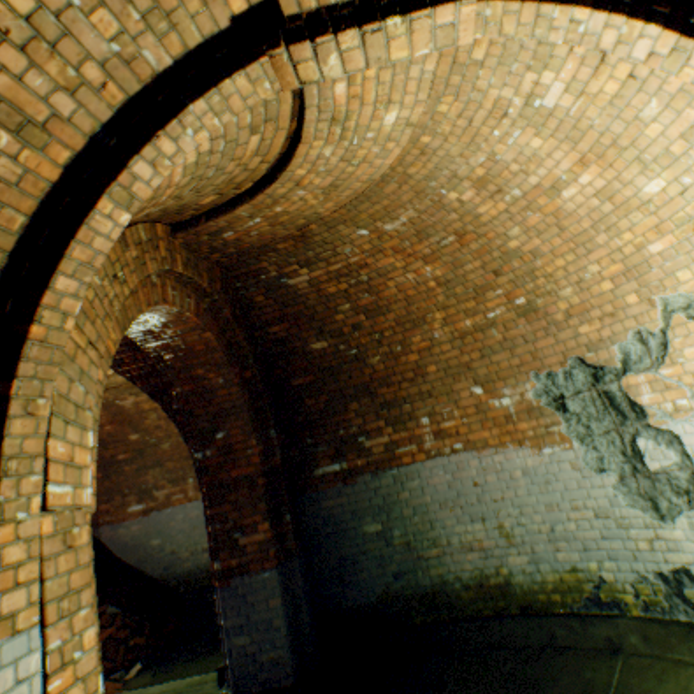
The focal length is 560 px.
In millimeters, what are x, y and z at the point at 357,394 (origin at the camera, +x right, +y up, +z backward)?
(151, -522, -6907)

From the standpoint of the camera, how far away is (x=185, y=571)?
12.3 meters

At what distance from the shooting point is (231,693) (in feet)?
21.1

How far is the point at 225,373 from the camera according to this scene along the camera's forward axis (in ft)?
20.6

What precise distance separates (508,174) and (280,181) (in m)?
1.85

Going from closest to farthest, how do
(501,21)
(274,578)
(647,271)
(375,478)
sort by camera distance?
(501,21)
(647,271)
(274,578)
(375,478)

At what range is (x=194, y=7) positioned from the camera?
246 cm

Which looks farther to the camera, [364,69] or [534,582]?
[534,582]

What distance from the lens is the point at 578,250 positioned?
4678 millimetres

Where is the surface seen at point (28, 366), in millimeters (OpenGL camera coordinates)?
(-1439, -64, -2690)

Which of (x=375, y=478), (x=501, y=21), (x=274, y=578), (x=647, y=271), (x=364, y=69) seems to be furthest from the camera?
(x=375, y=478)

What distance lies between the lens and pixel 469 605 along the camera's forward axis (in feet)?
20.9

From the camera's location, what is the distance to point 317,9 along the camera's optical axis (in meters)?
2.58

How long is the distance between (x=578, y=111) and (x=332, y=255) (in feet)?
9.87

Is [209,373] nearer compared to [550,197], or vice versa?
[550,197]

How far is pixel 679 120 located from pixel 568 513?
3932 mm

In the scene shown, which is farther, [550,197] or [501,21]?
[550,197]

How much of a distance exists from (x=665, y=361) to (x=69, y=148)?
446 cm

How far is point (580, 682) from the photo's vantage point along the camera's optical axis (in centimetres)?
521

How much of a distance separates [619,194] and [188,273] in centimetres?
369

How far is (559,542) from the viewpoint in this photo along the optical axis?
5.77m

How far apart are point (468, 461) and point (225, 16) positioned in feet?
16.8

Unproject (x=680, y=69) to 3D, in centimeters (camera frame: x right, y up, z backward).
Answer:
(166, 138, -253)
